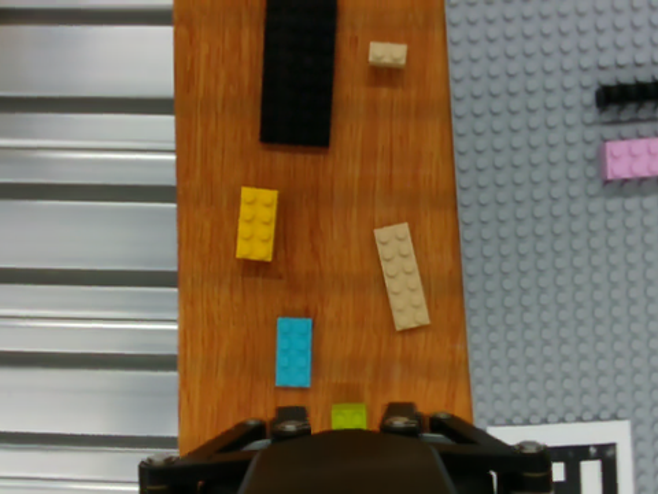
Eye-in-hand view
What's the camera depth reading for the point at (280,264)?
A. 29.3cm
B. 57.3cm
A. 29.3cm
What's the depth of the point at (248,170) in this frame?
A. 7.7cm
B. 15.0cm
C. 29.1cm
C. 29.1cm
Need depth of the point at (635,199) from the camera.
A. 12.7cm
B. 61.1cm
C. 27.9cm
C. 27.9cm
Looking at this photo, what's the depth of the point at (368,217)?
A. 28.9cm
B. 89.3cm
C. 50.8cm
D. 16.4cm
A. 28.9cm
